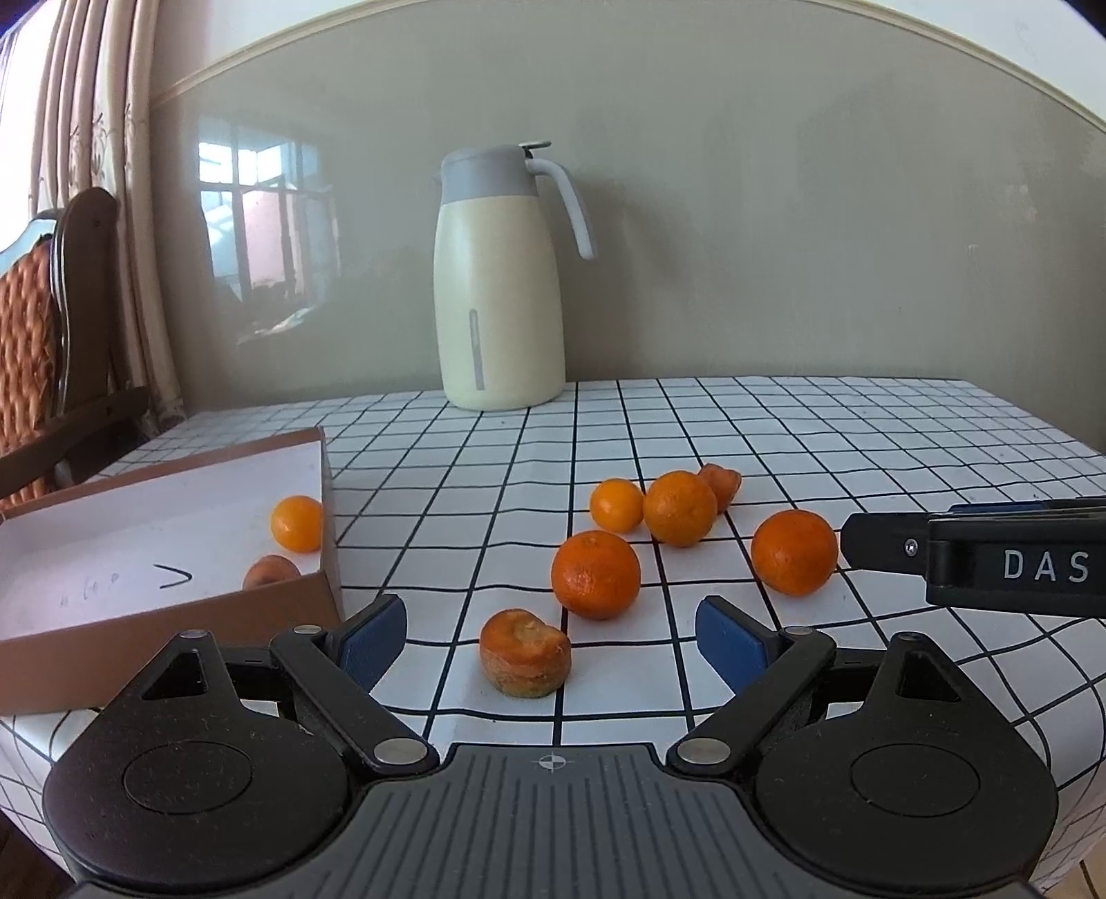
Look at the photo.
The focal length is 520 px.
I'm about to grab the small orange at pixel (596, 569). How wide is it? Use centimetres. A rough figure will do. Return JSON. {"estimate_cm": 4}
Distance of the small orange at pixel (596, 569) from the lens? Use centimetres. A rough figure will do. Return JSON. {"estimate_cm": 21}
